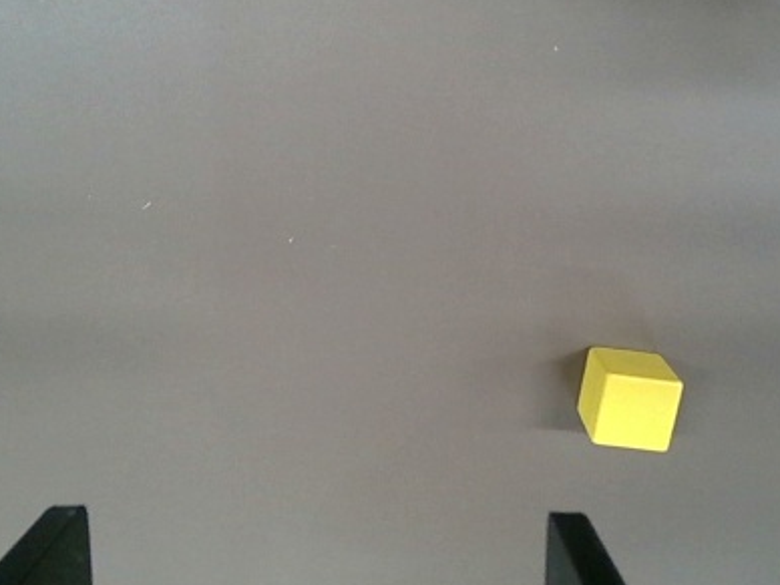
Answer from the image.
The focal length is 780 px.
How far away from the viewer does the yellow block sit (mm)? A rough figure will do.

Maybe 492 mm.

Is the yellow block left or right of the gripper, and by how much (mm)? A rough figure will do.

Close to 173 mm to the right.

